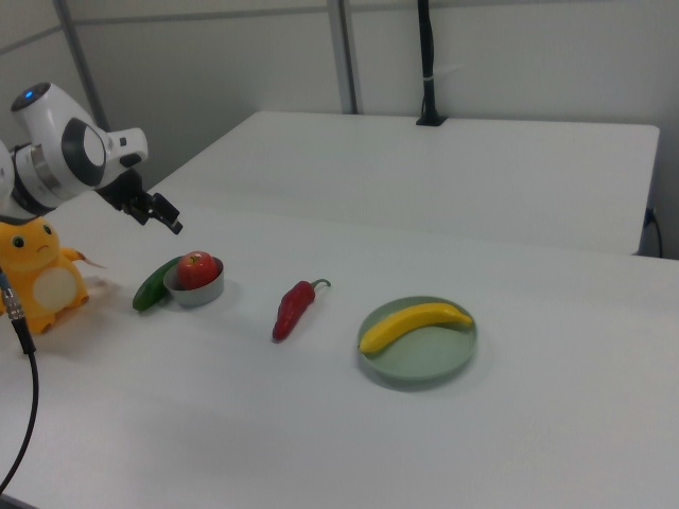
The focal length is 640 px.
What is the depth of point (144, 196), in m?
1.13
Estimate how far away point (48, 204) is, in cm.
95.0
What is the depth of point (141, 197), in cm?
112.4
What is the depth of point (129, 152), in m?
1.05
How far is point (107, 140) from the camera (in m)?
1.05
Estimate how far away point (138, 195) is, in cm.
111.8
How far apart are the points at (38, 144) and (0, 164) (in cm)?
22.0
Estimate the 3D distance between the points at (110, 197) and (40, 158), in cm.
19.0
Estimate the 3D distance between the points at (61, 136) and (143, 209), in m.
0.24
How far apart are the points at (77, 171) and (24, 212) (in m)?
0.11
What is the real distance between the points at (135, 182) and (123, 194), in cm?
2.9
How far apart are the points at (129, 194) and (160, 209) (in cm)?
5.7
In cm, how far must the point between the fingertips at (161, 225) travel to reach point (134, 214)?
5.5
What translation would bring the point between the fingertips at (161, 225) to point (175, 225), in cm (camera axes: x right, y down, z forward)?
3.8, 0.2, -4.6
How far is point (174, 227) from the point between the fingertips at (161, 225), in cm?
6.0
